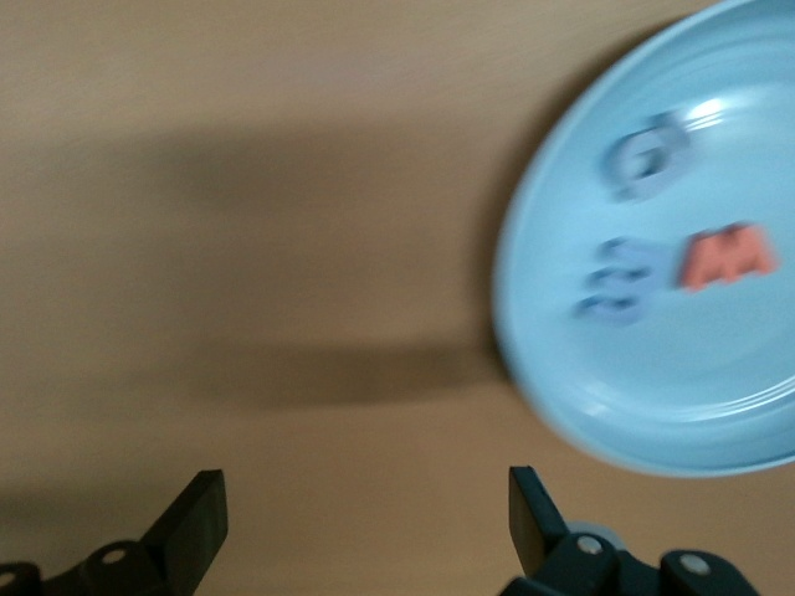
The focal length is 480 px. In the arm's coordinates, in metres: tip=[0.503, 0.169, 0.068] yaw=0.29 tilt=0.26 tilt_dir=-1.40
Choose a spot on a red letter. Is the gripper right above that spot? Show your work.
Red letter: pixel (728, 257)
Spot straight below the gripper: (380, 370)
Offset right in the image ≈ 0.146 m
Offset up in the image ≈ 0.059 m
Image right, in the arm's axes = (cos(yaw), sin(yaw)) = (cos(0.29), sin(0.29)) = (0.958, 0.286)
Image up, in the arm's axes = (-sin(yaw), cos(yaw)) = (-0.286, 0.958)
Move = offset right × image right + offset up × image up = 0.146 × (0.958, 0.286) + 0.059 × (-0.286, 0.958) = (0.123, 0.098) m
Goal = tip + move = (0.503, 0.169) + (0.123, 0.098) = (0.626, 0.267) m
Length of the move = √(0.123² + 0.098²) = 0.157 m
Lined up (within 0.02 m)? 0.157 ≥ 0.02, so no
